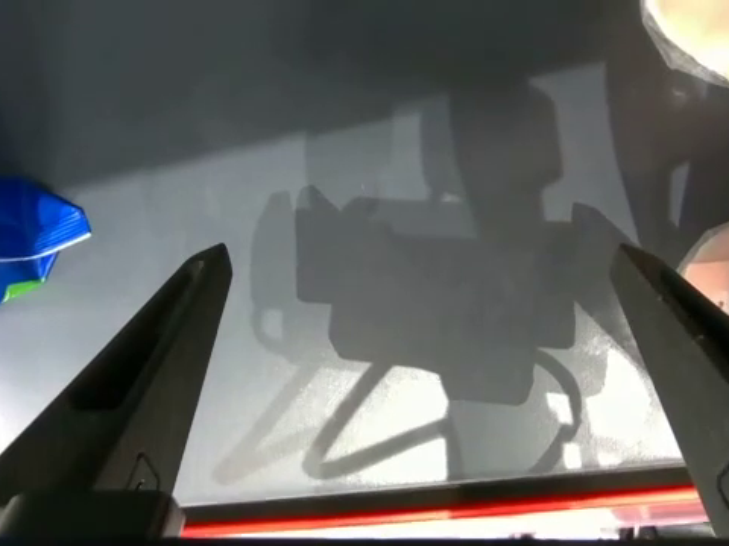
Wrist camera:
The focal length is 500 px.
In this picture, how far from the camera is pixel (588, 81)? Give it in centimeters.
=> Approximately 16 cm.
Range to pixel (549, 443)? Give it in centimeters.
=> Approximately 16 cm.
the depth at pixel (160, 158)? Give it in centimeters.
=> Approximately 20 cm.
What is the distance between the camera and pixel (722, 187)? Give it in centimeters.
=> Approximately 15 cm.
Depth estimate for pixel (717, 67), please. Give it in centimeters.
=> Approximately 14 cm.
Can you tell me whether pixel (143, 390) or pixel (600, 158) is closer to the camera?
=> Pixel (143, 390).
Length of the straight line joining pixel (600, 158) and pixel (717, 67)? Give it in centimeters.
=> Approximately 4 cm.
